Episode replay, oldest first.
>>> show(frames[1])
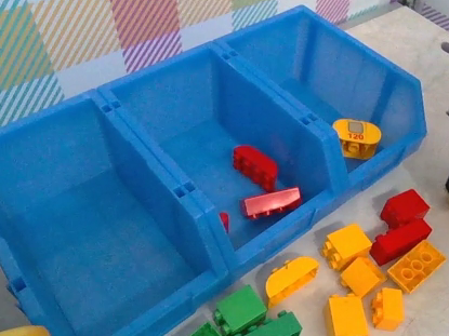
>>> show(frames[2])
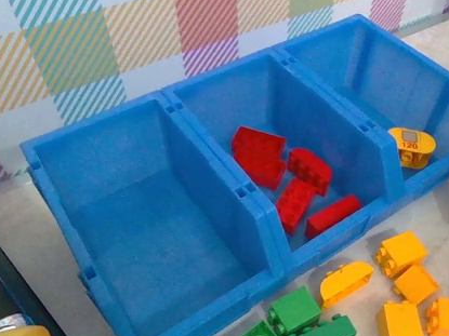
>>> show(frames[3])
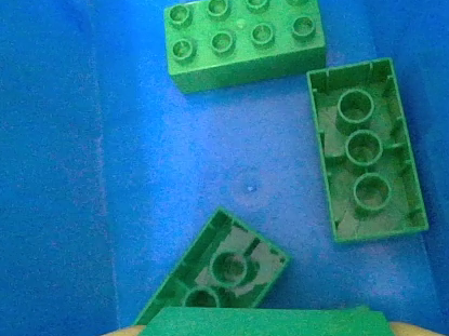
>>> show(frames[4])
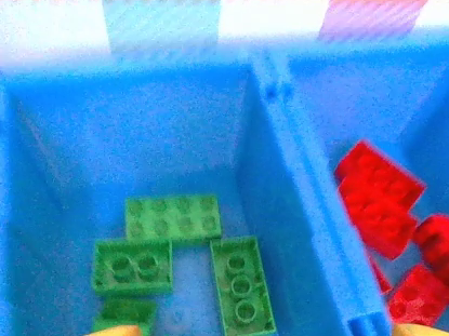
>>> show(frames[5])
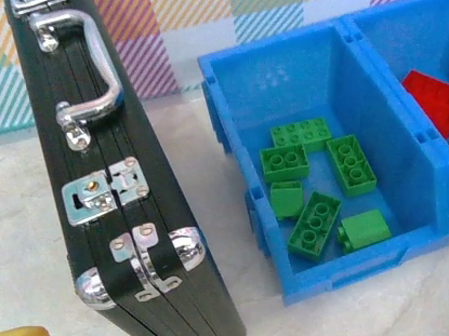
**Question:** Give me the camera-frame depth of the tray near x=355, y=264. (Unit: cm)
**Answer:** roughly 34 centimeters

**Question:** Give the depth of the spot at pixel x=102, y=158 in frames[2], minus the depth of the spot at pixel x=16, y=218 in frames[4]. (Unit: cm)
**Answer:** 28 centimeters

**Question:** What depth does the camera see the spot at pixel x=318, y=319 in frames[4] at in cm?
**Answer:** roughly 20 centimeters

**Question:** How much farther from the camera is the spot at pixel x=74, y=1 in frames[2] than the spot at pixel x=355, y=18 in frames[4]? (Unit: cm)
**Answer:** 12 centimeters

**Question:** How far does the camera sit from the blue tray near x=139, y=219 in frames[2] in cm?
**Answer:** roughly 50 centimeters

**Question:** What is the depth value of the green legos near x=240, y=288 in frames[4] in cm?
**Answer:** roughly 28 centimeters

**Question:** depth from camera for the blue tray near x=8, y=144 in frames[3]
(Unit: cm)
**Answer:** roughly 14 centimeters

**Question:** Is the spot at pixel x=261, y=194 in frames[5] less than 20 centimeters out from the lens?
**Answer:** nope

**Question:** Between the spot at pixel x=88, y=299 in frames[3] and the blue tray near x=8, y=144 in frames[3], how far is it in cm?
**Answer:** roughly 6 centimeters

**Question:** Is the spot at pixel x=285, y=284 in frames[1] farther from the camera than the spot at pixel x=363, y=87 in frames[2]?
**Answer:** nope

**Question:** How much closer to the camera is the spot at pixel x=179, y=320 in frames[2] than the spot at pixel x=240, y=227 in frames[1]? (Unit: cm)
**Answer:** 6 centimeters

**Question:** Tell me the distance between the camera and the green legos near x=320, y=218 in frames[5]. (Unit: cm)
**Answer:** roughly 41 centimeters

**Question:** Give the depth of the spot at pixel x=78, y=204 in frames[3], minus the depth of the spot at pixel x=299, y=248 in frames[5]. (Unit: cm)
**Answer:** -22 centimeters

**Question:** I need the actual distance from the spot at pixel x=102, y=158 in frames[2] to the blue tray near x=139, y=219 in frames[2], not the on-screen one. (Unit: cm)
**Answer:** roughly 8 centimeters

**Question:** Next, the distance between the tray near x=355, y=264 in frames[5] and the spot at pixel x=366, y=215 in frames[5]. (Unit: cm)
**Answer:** roughly 6 centimeters

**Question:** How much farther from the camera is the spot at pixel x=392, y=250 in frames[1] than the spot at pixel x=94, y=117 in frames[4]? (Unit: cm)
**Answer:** 18 centimeters

